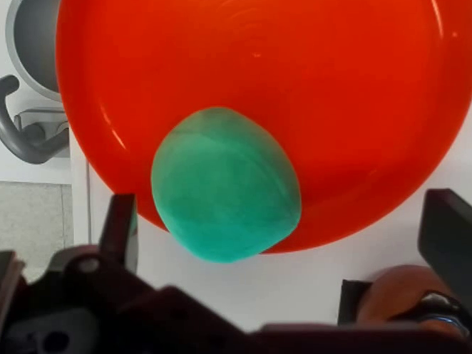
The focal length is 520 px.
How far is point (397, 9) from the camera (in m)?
0.23
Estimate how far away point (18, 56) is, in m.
0.64
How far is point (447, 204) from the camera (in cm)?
14.8
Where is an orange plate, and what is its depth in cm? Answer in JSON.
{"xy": [281, 9], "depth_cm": 23.8}
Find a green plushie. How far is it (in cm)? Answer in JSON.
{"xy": [224, 180], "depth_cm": 19.6}
